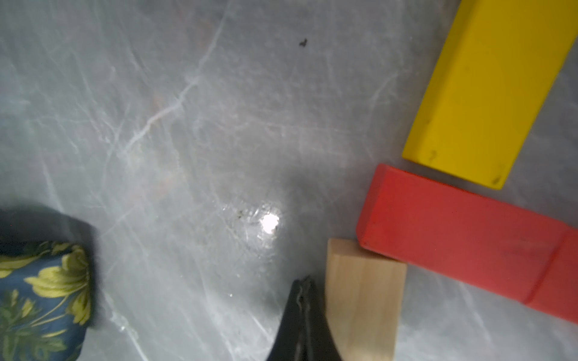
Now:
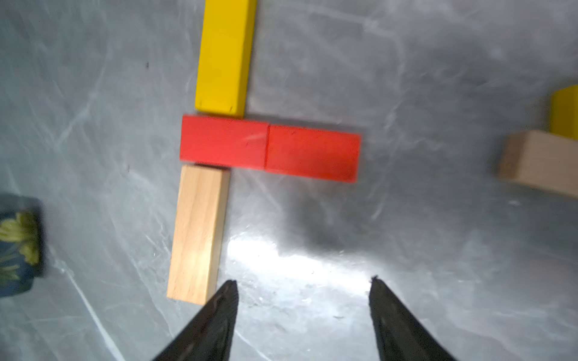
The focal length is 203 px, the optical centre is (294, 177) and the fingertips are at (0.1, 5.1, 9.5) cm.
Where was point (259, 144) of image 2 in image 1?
[535, 259]
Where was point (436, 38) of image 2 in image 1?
out of view
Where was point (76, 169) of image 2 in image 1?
[152, 194]
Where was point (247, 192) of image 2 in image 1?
[437, 299]
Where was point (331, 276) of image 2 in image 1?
out of view
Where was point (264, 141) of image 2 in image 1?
[547, 256]
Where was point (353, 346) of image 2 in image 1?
out of view
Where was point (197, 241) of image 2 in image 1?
out of view
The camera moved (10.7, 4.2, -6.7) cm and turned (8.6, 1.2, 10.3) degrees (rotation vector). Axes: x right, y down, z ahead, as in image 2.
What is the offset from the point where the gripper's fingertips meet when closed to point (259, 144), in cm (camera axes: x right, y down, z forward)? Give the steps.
Match in image 1: (535, 259)
Lens distortion: small
Without the rotation = (535, 259) rotated by (-8.6, -1.2, -10.3) degrees = (552, 247)
Disparity in x = 552 - 259 = 293 px
Pixels from centre = 552 - 294 = 258 px
Depth = (focal length * move right - pixels from centre * move ahead) / disparity = (203 * 10.7 - 258 * (-6.7)) / 293 = (2172.1 - (-1728.6)) / 293 = 3900.7 / 293 = 13.3 cm
Right of the camera: about -2.3 cm
Down from the camera: about -2.0 cm
From the fingertips = (right, down, depth) - fingertips = (-2.3, -2.0, 13.3) - (0.1, 5.1, 9.5) = (-2.4, -7.1, 3.8) cm
Between the fingers? no
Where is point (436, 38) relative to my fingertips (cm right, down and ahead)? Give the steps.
Match in image 1: out of view, so can't triangulate
Depth by eye: about 13.6 cm
Right of the camera: about 9.5 cm
Down from the camera: about -8.7 cm
From the fingertips = (right, down, depth) - fingertips = (9.5, -8.7, 13.6) - (0.1, 5.1, 9.5) = (9.4, -13.8, 4.1) cm
Between the fingers? no
